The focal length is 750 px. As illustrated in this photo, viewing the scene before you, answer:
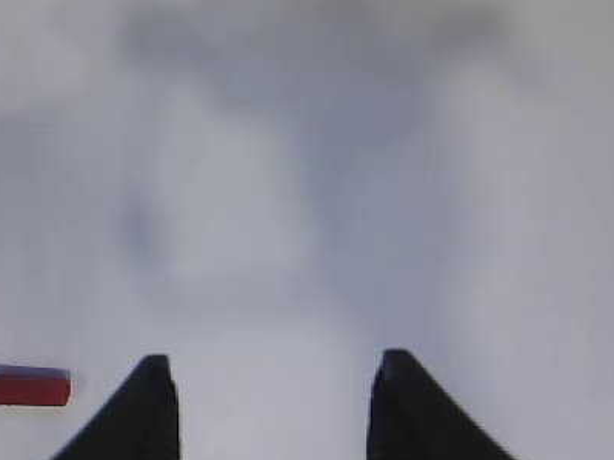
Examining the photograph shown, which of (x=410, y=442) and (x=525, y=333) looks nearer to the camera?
(x=410, y=442)

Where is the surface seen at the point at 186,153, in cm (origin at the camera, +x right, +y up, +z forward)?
(-5.6, 3.6, 34.8)

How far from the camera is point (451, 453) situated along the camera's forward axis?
0.087 m

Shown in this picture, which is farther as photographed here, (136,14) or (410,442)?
(136,14)

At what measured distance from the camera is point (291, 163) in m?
0.350

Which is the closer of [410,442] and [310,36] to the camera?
[410,442]

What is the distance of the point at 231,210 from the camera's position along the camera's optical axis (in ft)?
1.148

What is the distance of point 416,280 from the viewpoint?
0.355m

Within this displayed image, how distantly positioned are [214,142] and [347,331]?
108 mm

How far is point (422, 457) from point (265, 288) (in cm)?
26.6

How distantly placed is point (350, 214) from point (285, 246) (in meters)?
0.034

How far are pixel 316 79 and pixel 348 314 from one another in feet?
0.363

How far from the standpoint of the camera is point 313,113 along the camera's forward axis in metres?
0.350

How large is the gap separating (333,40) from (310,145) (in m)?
0.050

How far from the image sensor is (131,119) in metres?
0.346

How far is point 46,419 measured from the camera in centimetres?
35.0

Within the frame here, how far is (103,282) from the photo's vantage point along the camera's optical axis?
34.8 centimetres

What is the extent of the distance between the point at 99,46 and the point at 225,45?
5.8cm

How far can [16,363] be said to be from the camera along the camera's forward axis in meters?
0.348

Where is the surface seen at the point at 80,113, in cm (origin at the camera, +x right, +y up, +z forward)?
(-10.5, 5.4, 34.5)

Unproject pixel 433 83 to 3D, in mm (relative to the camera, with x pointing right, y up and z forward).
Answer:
(58, 68, 352)
